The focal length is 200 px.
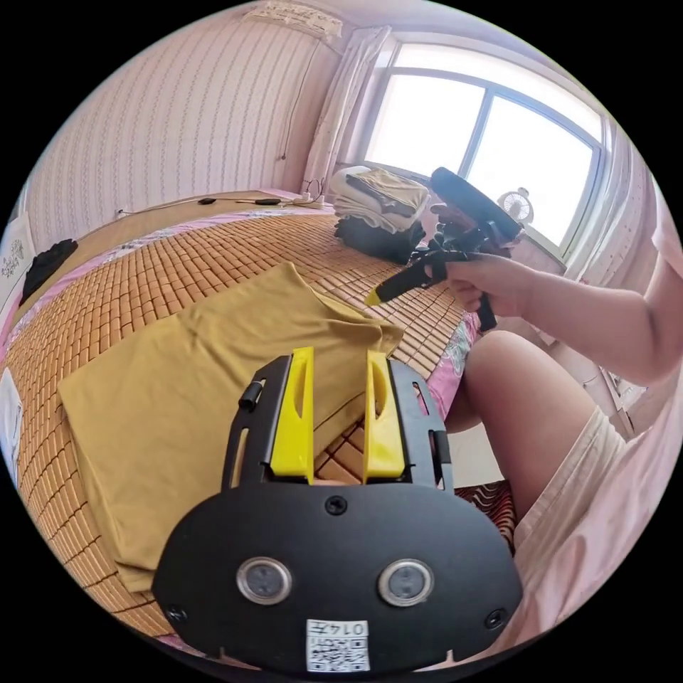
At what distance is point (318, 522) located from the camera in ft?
0.134

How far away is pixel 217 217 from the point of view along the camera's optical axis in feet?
2.072

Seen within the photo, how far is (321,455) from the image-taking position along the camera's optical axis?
0.174 meters

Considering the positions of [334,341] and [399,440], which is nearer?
[399,440]

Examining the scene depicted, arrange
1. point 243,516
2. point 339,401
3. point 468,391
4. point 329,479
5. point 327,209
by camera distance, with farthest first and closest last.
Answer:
1. point 327,209
2. point 468,391
3. point 339,401
4. point 329,479
5. point 243,516

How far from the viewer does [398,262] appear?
0.583 meters

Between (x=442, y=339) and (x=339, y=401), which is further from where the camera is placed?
(x=442, y=339)

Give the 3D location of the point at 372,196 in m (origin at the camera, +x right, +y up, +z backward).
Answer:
(0.081, 0.435, -0.474)

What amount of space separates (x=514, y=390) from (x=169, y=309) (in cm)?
56.8

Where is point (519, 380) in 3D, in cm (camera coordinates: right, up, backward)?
(27.6, -5.0, -24.3)

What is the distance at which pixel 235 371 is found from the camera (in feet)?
0.698

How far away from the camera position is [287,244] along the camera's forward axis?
51.2 cm

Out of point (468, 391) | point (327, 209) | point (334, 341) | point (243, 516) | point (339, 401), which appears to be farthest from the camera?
point (327, 209)

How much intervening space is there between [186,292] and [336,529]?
40.5 centimetres

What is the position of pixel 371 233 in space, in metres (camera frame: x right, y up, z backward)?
(0.085, 0.356, -0.554)

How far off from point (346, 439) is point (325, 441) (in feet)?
0.070

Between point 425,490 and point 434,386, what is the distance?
0.256 m

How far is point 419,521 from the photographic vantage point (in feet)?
0.132

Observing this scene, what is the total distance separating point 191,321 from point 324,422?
24.1 cm

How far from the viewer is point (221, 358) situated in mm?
219

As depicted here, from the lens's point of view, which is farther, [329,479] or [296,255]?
[296,255]

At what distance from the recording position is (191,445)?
14.4 cm

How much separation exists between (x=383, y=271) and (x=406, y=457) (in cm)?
51.6
